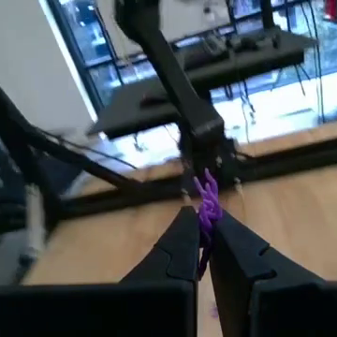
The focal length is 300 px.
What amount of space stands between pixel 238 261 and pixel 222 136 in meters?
0.522

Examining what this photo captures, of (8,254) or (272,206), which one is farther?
(8,254)

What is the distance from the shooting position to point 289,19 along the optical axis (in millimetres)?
2928

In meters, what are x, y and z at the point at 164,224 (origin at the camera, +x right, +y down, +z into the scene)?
(-0.007, 0.106, 0.581)

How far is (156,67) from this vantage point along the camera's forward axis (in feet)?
1.895

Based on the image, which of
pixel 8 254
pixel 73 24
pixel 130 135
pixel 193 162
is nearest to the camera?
pixel 193 162

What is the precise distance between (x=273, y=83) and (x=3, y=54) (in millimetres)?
2848

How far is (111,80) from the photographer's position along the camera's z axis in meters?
3.493

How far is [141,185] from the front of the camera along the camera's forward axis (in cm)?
65.6

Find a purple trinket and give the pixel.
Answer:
(207,198)

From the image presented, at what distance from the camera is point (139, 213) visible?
25.08 inches

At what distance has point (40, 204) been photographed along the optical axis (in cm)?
66.2

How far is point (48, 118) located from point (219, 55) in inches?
113.02

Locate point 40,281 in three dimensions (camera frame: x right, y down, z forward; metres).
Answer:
(-0.227, 0.201, 0.547)

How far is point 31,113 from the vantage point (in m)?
3.367

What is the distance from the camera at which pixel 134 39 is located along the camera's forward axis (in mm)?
575

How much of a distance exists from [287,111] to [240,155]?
240.6cm

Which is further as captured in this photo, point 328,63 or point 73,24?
point 73,24
